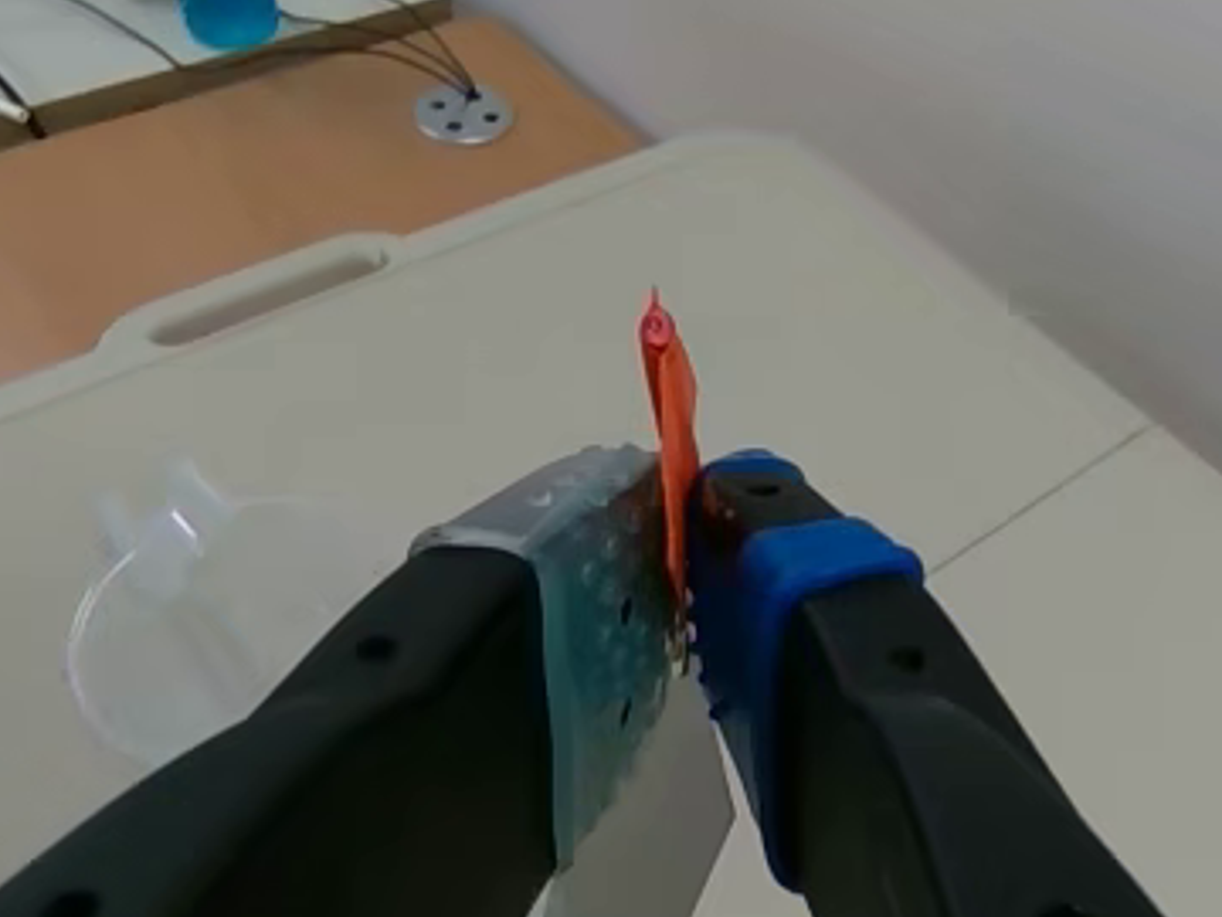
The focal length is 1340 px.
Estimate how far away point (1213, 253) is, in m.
0.688
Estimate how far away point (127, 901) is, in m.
0.064
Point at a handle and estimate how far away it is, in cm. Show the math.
Location: (252, 293)
Edges: (99, 348), (400, 242)
Size in the image = sqrt((400 - 99)^2 + (348 - 242)^2) = 319 px
Physical size: about 13.1 cm
Depth = focal length * physical size / size in the image = 1340 * 13.1 / 319 = 55.0 cm
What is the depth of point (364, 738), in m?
0.080
